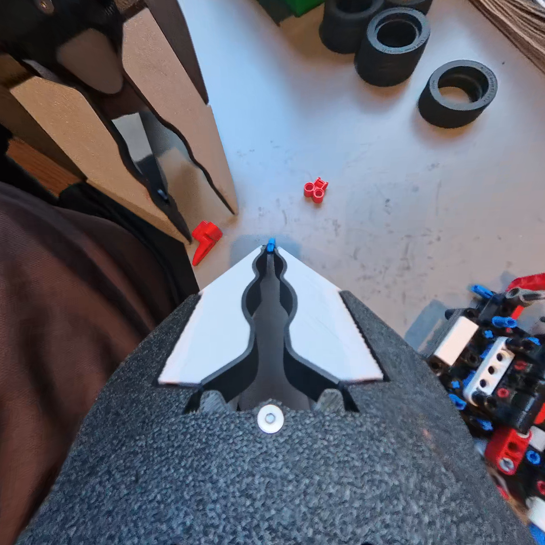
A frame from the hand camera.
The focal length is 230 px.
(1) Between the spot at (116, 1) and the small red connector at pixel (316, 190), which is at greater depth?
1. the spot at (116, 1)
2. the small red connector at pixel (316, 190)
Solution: 2
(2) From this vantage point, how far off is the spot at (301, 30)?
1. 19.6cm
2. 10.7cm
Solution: 1
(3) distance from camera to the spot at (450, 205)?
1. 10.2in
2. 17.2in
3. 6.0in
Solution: 3
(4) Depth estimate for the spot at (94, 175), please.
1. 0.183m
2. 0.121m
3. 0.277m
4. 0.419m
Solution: 2
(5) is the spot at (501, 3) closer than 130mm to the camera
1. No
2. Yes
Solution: 1
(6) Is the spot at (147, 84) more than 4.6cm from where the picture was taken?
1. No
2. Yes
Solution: 2
